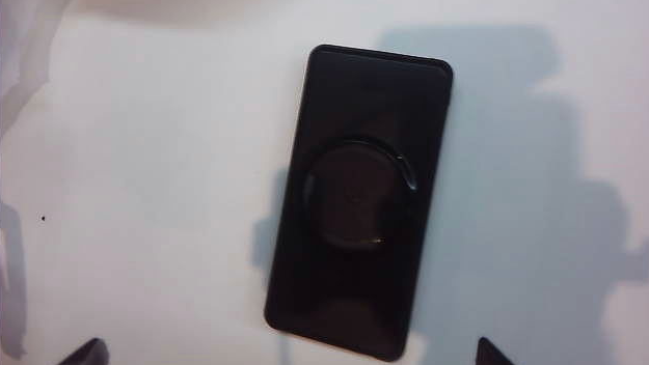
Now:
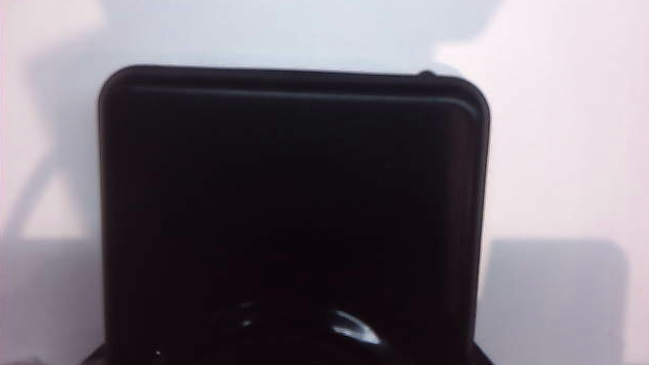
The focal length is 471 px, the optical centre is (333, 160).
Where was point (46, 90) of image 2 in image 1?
[288, 55]
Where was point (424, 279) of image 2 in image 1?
[419, 135]
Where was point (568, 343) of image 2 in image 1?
[488, 193]
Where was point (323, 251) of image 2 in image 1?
[383, 118]
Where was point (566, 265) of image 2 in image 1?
[490, 155]
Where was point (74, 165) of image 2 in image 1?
[292, 85]
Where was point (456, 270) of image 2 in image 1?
[433, 133]
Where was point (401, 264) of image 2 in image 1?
[411, 127]
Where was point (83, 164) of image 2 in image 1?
[296, 85]
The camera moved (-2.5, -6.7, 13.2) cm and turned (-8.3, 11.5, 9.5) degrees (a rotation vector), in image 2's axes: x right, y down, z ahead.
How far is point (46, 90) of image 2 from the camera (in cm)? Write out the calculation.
Same point in image 1: (288, 55)
Lens distortion: small
With the camera's turn undone = (288, 55) rotated by (8.3, -11.5, -9.5) degrees = (161, -8)
Shift in x = 161 - 46 = 115 px
Pixels from centre = 161 - 333 = -172 px
Depth = (focal length * move right - pixels from centre * move ahead) / shift = (471 * (-2.5) - (-172) * 13.2) / 115 = (-1177.5 - (-2270.4)) / 115 = 1092.9 / 115 = 9.5 cm
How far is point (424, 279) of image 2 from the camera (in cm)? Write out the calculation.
Same point in image 1: (419, 135)
Lens distortion: small
With the camera's turn undone = (419, 135) rotated by (8.3, -11.5, -9.5) degrees = (314, 60)
Shift in y = 60 - 279 = -219 px
Pixels from centre = 60 - 160 = -100 px
Depth = (focal length * move down - pixels from centre * move ahead) / shift = (471 * (-6.7) - (-100) * 13.2) / (-219) = (-3155.7 - (-1320)) / (-219) = -1835.7 / (-219) = 8.4 cm
